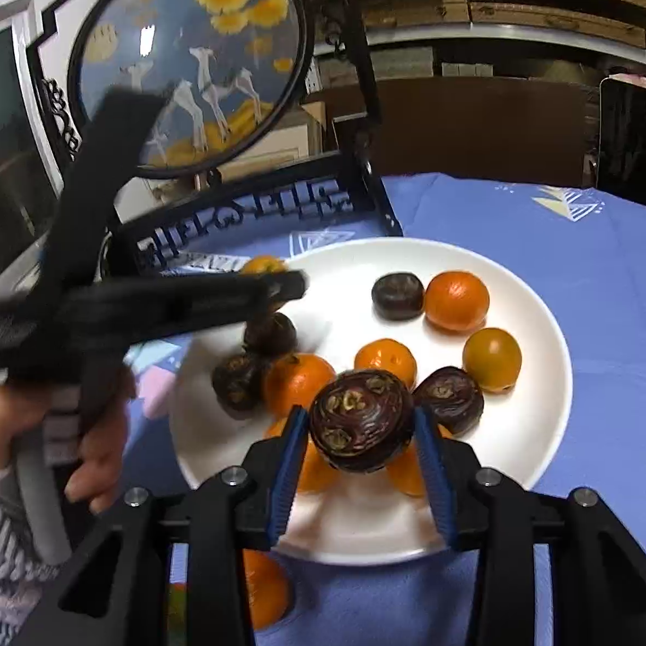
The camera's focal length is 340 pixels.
**For my depth test, please say which of the dark brown wrinkled fruit and the white plate is the farther object.**
The white plate

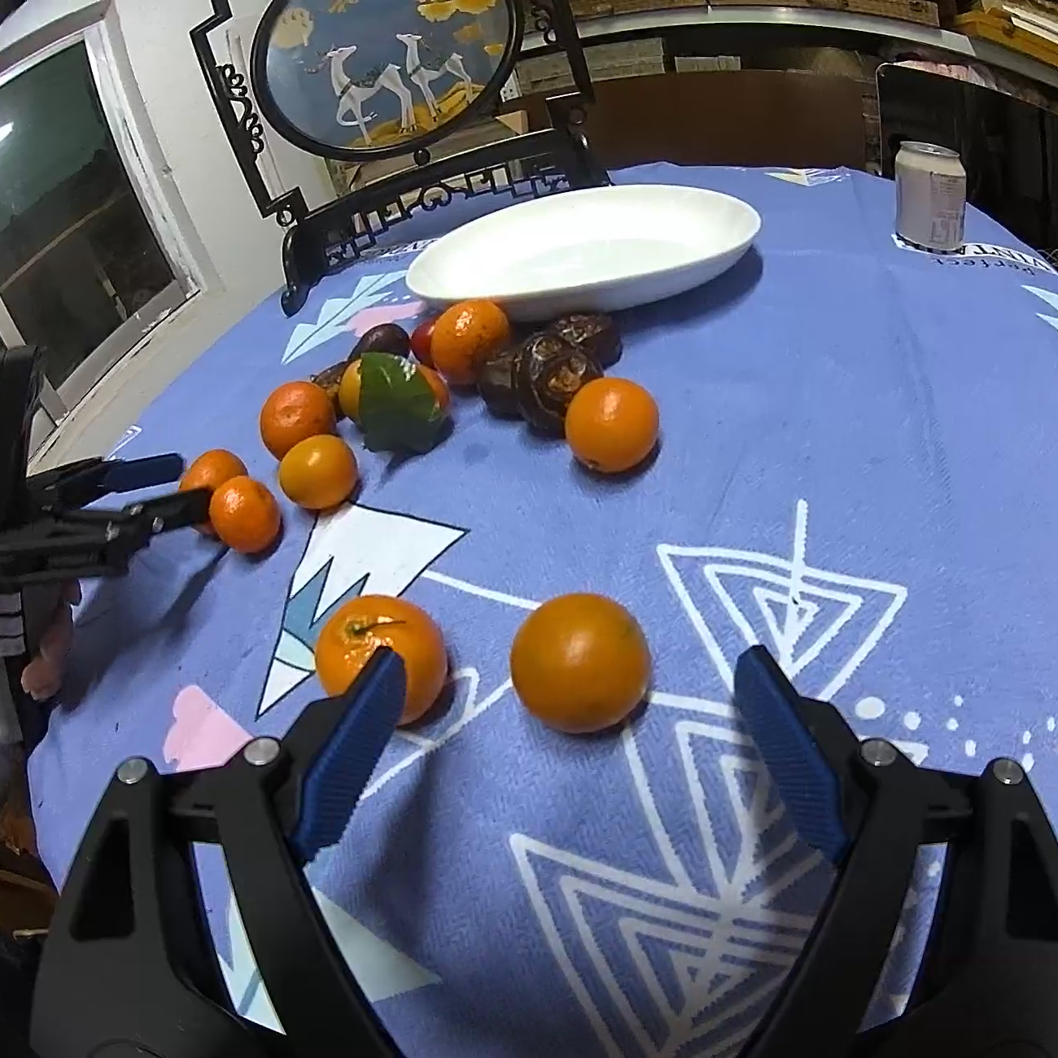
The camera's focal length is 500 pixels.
**For my depth test, please say which of the orange and the empty white plate is the farther object.**
The empty white plate

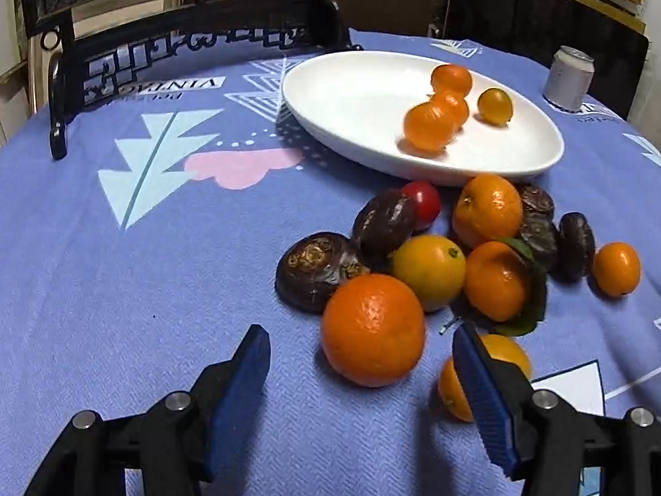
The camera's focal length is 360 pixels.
**For my depth test, please say which of the blue patterned table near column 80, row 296 and the large round orange is the farther object.**
The blue patterned table

